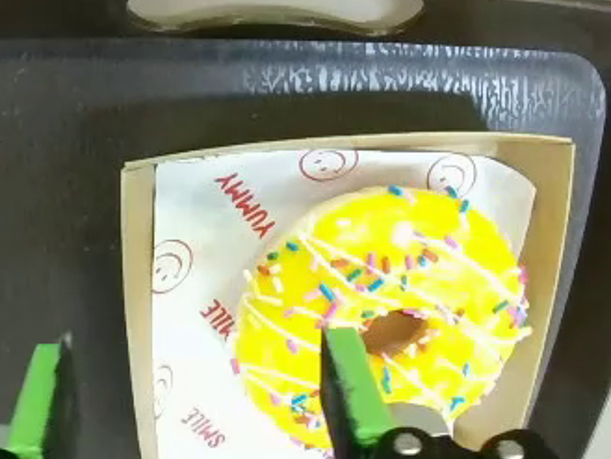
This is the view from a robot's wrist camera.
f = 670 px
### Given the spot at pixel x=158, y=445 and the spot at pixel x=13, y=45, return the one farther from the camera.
The spot at pixel x=158, y=445.

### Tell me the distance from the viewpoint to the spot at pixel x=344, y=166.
0.200 metres.

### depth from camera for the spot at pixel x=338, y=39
0.201 metres.

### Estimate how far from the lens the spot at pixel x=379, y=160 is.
0.200 metres.

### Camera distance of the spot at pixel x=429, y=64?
0.210 metres.

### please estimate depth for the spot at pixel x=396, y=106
0.213 metres.

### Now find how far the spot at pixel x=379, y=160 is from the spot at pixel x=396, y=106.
0.024 metres.

